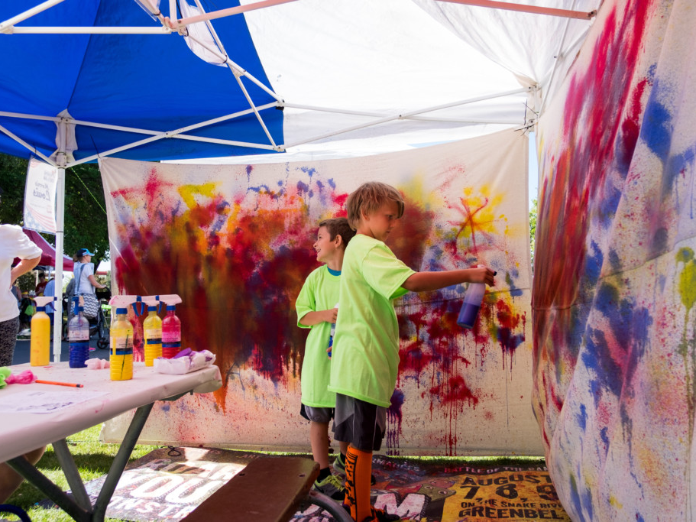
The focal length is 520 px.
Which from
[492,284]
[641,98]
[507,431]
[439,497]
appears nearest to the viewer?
[641,98]

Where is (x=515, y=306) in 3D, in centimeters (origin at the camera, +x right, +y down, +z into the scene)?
(116, 32, 367)

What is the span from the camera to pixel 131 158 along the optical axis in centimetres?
435

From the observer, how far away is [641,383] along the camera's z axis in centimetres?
157

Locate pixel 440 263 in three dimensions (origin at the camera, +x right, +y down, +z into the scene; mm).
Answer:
(666, 17, 3790)

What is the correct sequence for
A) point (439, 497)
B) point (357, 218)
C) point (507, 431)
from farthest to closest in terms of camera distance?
1. point (507, 431)
2. point (439, 497)
3. point (357, 218)

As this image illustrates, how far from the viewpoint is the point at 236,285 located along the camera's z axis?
4.09m

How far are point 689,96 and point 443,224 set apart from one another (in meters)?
2.50

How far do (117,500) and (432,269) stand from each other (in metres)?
2.47

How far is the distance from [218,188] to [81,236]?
11054 mm

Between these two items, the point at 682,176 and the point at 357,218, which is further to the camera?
the point at 357,218

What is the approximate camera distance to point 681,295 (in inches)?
52.2

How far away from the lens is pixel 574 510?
224cm

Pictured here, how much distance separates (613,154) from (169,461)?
339cm

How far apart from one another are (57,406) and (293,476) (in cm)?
99

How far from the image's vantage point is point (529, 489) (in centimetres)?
301

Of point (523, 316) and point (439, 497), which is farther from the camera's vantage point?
point (523, 316)

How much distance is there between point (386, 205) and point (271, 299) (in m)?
1.92

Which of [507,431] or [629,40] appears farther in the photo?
[507,431]

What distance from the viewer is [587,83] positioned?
222 cm

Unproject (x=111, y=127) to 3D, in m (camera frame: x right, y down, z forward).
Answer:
(-1.80, -1.01, 3.91)

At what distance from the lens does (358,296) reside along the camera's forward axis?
7.72 ft

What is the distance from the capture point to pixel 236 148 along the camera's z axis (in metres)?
4.30
